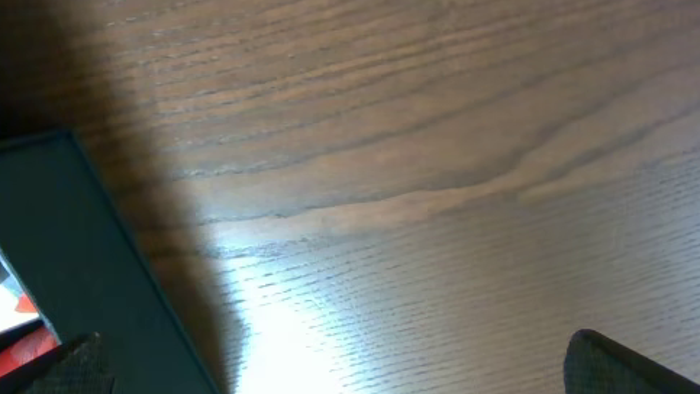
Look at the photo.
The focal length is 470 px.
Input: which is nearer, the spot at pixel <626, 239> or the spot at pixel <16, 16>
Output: The spot at pixel <16, 16>.
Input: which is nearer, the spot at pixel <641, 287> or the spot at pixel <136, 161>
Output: The spot at pixel <136, 161>.
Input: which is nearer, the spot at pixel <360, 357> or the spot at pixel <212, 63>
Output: The spot at pixel <212, 63>.
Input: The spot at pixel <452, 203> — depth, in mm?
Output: 250 mm.
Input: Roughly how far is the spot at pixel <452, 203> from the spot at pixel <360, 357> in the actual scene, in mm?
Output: 103 mm.
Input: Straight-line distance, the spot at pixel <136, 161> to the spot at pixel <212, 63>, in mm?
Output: 62 mm.
